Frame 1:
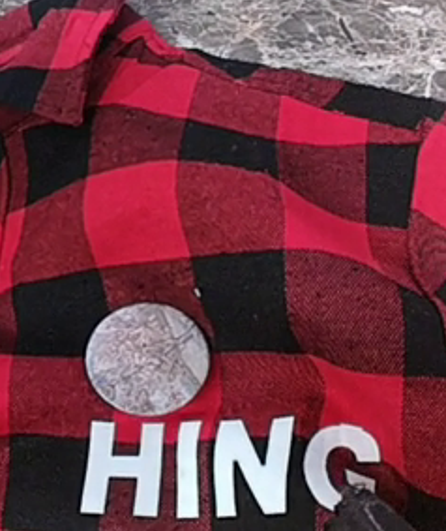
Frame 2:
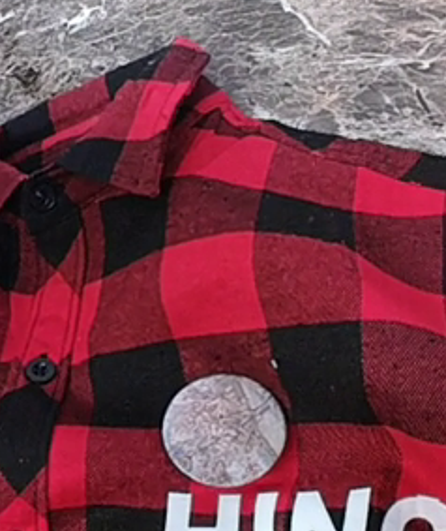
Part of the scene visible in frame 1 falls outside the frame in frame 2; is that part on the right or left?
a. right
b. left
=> a. right
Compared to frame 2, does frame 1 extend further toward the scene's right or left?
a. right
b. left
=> a. right
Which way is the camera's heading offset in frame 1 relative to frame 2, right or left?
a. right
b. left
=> a. right
